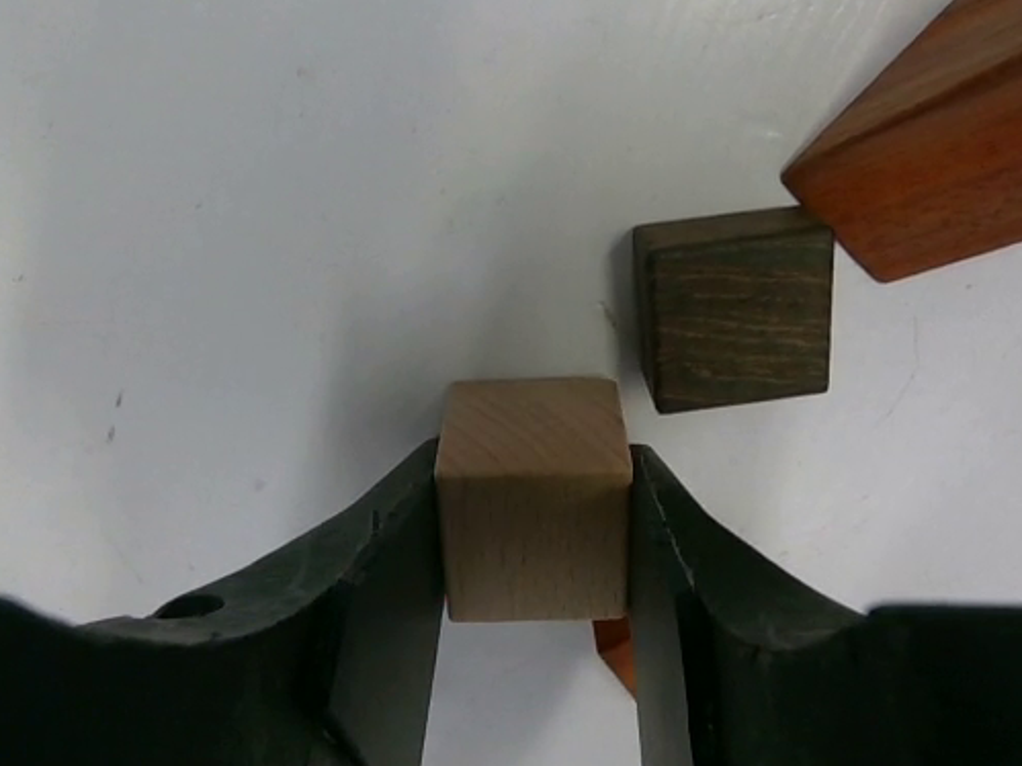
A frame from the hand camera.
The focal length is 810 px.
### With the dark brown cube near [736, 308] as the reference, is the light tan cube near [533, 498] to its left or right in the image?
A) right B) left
B

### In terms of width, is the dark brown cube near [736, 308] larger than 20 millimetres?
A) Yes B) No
A

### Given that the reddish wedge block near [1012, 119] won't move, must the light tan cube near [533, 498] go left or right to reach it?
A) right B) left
A

